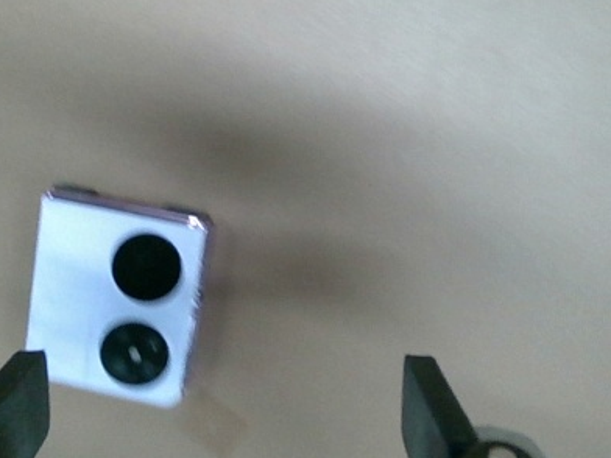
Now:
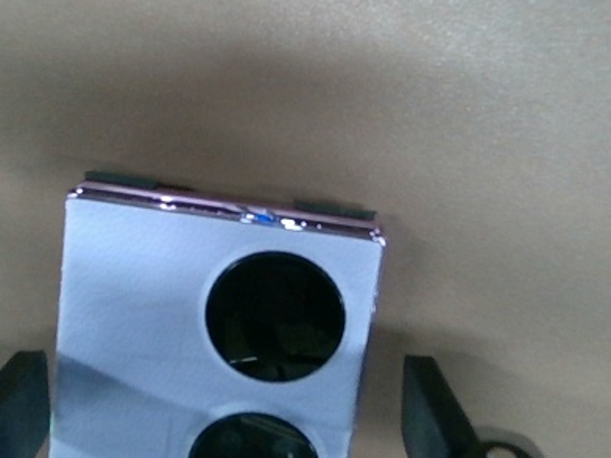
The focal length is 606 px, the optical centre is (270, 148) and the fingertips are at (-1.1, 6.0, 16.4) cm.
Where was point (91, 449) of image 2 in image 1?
[48, 342]
